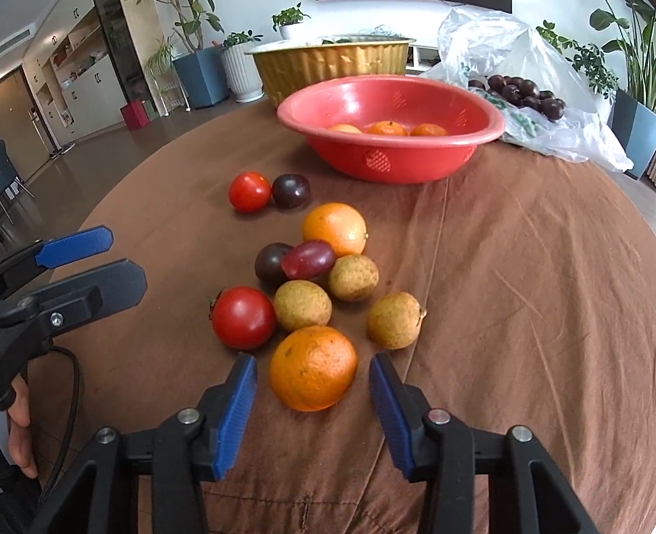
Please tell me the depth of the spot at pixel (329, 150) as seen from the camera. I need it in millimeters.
208 mm
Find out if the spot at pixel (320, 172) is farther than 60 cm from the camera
no
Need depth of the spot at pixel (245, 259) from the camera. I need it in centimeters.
18.8 cm
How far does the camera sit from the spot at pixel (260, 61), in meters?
0.310 m
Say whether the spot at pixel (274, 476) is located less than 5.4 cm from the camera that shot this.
no
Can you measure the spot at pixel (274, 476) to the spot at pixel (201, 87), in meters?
2.668 m
